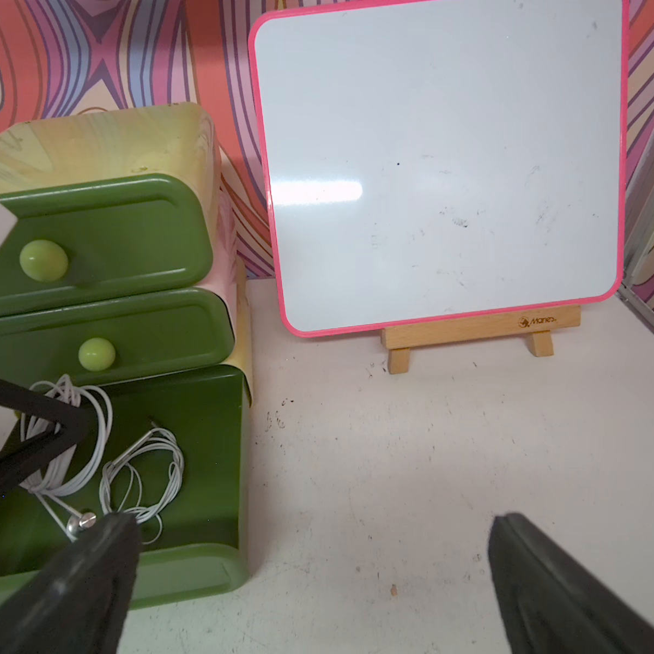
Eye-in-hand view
Operator: left or right for the drawer knob near [41, 257]
Format: JSON
Robot: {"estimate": "left"}
Operator: Which side of the fingers is the whiteboard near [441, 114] on, and how far over? Give it in cm. Format: JSON Positive means right.
Robot: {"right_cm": 11.2}
Operator: Give the distance from the end effector fingertips to the wooden easel. Give it in cm. Format: JSON
Robot: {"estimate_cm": 36.1}
Operator: Estimate the distance from the camera to the drawer knob near [41, 257]. Give it in cm. Format: JSON
Robot: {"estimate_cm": 22.5}
